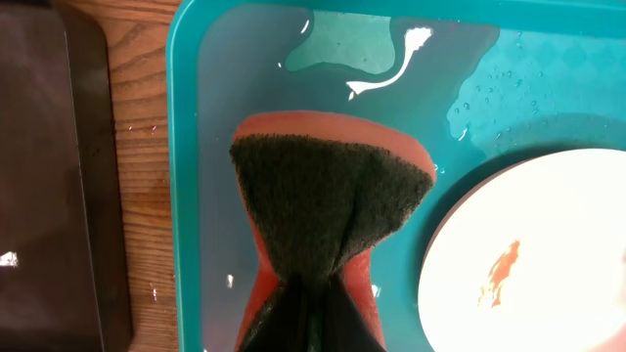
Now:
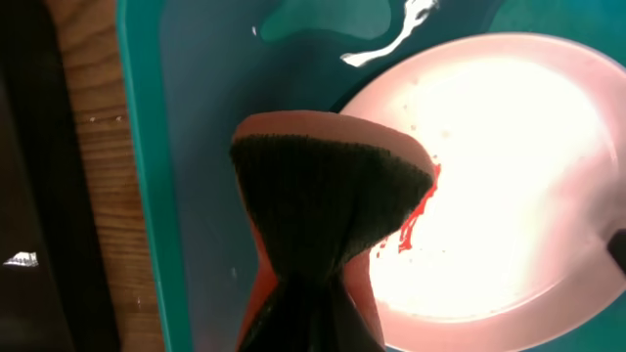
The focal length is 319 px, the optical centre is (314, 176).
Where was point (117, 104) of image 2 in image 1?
[155, 115]
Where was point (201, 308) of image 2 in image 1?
[213, 301]
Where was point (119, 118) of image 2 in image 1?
[155, 128]
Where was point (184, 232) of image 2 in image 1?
[203, 231]
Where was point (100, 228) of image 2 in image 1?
[127, 224]
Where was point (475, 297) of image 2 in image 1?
[457, 299]
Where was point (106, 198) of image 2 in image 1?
[135, 197]
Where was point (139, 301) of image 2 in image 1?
[155, 294]
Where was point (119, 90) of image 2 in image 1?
[158, 103]
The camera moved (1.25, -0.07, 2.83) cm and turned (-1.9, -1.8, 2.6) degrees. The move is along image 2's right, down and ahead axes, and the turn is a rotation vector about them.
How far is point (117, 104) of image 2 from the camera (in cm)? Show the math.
In image 1: (155, 115)
Lens distortion: small
Without the rotation = (155, 115) rotated by (1.9, 1.8, -2.6) degrees = (164, 112)
Shift in x = 164 - 117 = 47 px
Pixels from centre = 164 - 314 = -150 px
Depth = (focal length · move right - pixels from centre · move ahead) / shift = (319 · 1.25 - (-150) · 2.83) / 47 = (398.75 - (-424.5)) / 47 = 823.25 / 47 = 17.5 cm
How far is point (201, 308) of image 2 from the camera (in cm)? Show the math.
In image 1: (213, 301)
Lens distortion: small
Without the rotation = (213, 301) rotated by (1.9, 1.8, -2.6) degrees = (230, 292)
Shift in x = 230 - 201 = 29 px
Pixels from centre = 230 - 314 = -84 px
Depth = (focal length · move right - pixels from centre · move ahead) / shift = (319 · 1.25 - (-84) · 2.83) / 29 = (398.75 - (-237.72)) / 29 = 636.47 / 29 = 21.9 cm
